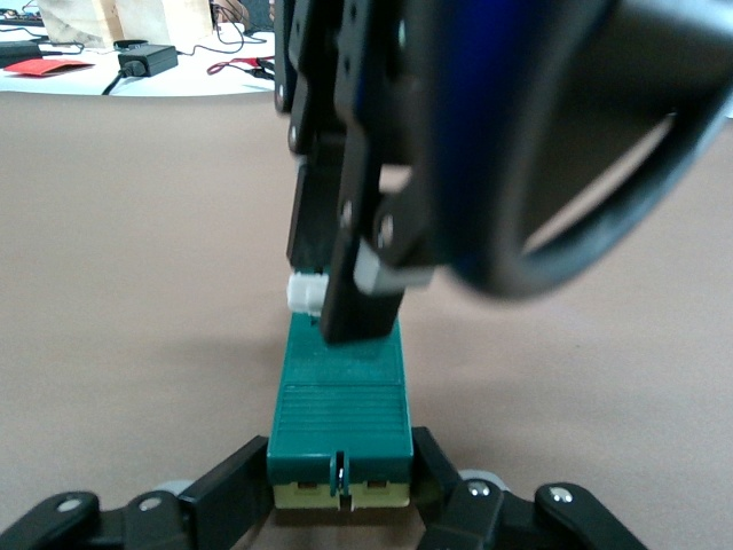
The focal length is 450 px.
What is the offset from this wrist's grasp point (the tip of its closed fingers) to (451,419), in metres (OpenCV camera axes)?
(0.042, -0.008, 0.006)

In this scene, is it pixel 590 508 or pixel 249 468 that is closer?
pixel 590 508

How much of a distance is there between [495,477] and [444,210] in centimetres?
10.0

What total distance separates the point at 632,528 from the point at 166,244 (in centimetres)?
26.3

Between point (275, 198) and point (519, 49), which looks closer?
point (519, 49)

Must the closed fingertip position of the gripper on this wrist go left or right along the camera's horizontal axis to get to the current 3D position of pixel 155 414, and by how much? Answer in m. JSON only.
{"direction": "left", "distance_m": 0.072}

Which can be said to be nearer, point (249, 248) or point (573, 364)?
point (573, 364)

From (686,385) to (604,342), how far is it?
0.118ft

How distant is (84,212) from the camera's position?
0.980ft

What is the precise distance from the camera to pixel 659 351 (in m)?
0.206

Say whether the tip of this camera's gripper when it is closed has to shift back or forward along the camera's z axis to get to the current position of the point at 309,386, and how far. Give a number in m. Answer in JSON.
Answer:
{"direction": "back", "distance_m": 0.020}

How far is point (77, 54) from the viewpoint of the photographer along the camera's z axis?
2.725ft

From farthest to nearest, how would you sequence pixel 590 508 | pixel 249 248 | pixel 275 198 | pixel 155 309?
pixel 275 198 > pixel 249 248 > pixel 155 309 > pixel 590 508

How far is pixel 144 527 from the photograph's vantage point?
9.7cm

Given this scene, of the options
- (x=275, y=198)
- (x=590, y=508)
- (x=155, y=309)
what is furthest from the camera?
(x=275, y=198)

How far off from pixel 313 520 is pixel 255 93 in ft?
1.814

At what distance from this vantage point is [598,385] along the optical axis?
0.614ft

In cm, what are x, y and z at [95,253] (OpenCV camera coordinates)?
(-16.0, -1.5, 25.7)

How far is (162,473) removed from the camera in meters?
0.149

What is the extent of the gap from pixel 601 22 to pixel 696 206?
1.135 feet

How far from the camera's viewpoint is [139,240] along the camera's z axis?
0.892 feet

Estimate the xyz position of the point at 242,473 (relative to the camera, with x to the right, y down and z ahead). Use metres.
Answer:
(-0.037, 0.056, 0.127)

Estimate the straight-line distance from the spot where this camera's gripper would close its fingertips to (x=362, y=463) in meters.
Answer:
0.041

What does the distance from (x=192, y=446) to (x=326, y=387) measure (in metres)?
0.057

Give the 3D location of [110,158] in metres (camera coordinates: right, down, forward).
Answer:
(-0.222, -0.104, 0.377)

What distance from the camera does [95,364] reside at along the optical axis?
0.188 m

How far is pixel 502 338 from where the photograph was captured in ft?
0.686
